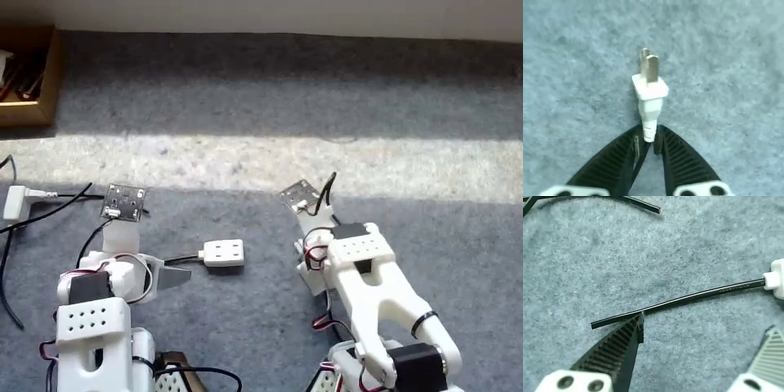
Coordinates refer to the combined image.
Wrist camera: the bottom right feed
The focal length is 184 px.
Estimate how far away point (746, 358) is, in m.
0.136
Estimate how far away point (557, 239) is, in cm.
15.1
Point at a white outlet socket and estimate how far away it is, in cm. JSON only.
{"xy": [779, 277], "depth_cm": 12.0}
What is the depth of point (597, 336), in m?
0.150
